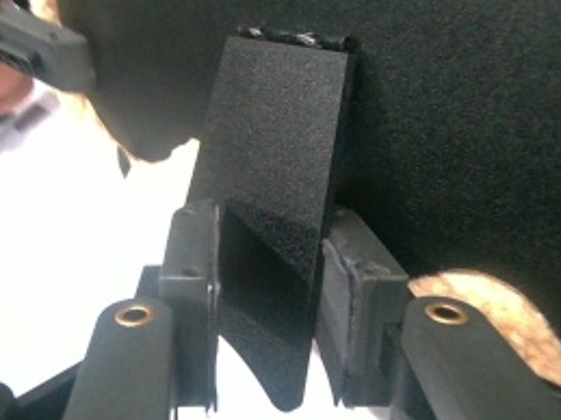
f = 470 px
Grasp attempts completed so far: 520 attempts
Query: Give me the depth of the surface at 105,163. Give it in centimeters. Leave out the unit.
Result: 20.9
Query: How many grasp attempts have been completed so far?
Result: A total of 520 grasp attempts have been completed so far.
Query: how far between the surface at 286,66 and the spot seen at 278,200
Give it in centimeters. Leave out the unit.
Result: 2.9
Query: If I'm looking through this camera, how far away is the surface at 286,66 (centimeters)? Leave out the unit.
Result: 10.0
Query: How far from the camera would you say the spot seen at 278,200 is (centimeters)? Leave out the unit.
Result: 9.8
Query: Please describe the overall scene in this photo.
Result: Two dark gripper jaws with brass-coloured rings are positioned on either side of a flat, black, textured piece. A large black surface fills much of the upper right, with tan, rough-looking material visible at its edges. The area at the lower left is very bright and almost white.
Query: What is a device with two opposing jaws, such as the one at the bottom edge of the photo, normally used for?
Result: Grasping and holding objects
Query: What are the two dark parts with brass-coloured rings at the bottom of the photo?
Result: The gripper's fingers
